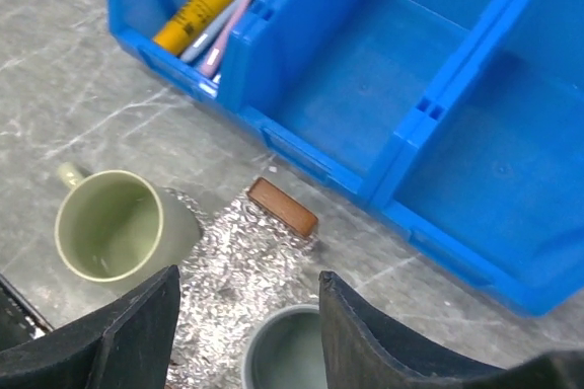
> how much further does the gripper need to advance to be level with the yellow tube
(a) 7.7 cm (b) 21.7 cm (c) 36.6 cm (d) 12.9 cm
c
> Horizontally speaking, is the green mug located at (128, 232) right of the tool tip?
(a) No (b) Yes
a
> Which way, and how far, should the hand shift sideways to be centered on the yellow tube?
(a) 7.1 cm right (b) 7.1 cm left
b
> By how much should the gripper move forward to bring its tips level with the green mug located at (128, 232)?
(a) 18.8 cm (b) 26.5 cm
a
